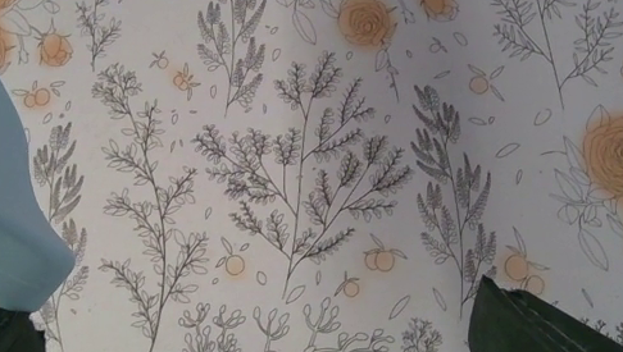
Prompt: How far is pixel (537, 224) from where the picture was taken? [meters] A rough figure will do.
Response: Seen from the camera, pixel (537, 224) lies at a depth of 0.27 m.

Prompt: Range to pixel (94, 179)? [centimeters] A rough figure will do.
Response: In camera coordinates, pixel (94, 179) has a depth of 26 cm.

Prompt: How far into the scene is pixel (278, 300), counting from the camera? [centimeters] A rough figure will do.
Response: The camera sees pixel (278, 300) at a depth of 26 cm.

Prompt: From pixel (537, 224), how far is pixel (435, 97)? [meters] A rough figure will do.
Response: The distance from pixel (537, 224) to pixel (435, 97) is 0.08 m.

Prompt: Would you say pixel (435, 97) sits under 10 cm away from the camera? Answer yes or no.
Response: no

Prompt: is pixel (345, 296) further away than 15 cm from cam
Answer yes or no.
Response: yes

